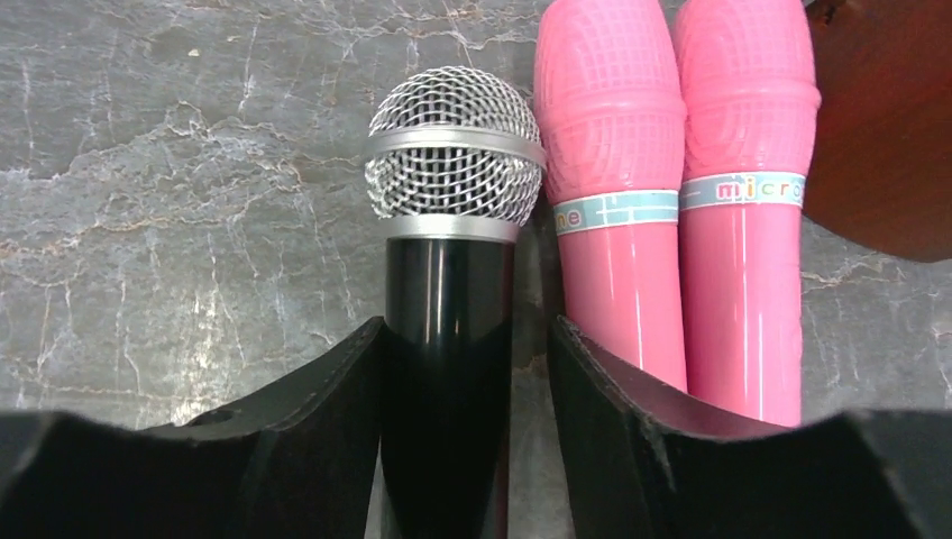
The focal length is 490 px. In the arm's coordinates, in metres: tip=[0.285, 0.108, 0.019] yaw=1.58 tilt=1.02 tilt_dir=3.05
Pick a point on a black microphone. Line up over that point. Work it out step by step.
Black microphone: at (455, 167)
Going straight down, the gripper lands at: (468, 325)
Offset right in the image ≈ -0.009 m
Offset up in the image ≈ 0.038 m
Image right, in the arm's axes = (cos(yaw), sin(yaw)) = (cos(1.58), sin(1.58)) = (-0.009, 1.000)
Image up, in the arm's axes = (-sin(yaw), cos(yaw)) = (-1.000, -0.009)
Move = offset right × image right + offset up × image up = -0.009 × (-0.009, 1.000) + 0.038 × (-1.000, -0.009) = (-0.038, -0.009) m
Target = tip + move = (0.285, 0.108) + (-0.038, -0.009) = (0.247, 0.099) m
Length of the move = √((-0.038)² + (-0.009)²) = 0.039 m
Already lined up (within 0.02 m)? 0.039 ≥ 0.02, so no
